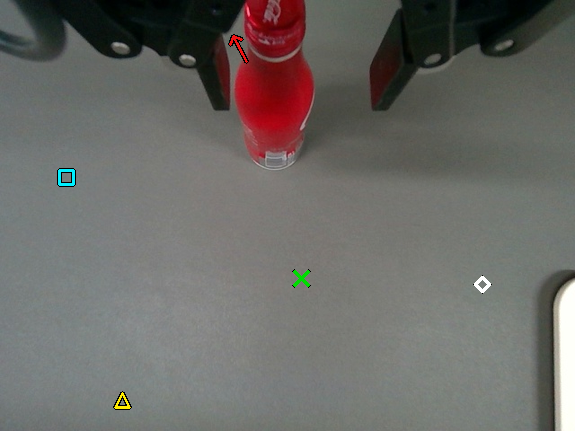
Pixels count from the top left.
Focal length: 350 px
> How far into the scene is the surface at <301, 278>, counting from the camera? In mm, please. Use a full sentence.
The z-distance from the camera to the surface at <301, 278> is 317 millimetres.
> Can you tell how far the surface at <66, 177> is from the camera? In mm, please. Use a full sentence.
The camera depth at the surface at <66, 177> is 327 millimetres.
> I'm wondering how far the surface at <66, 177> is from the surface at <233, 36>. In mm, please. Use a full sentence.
The 3D distance between the surface at <233, 36> and the surface at <66, 177> comes to 213 millimetres.
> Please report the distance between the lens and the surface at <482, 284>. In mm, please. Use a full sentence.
The camera sees the surface at <482, 284> at a depth of 318 millimetres.
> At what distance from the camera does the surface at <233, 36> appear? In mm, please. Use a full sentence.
In camera coordinates, the surface at <233, 36> has a depth of 346 millimetres.
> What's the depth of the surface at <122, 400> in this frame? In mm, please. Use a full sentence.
From the viewpoint of this photo, the surface at <122, 400> is 304 millimetres away.
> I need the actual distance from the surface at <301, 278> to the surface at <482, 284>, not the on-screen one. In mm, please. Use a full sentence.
The distance of the surface at <301, 278> from the surface at <482, 284> is about 168 millimetres.
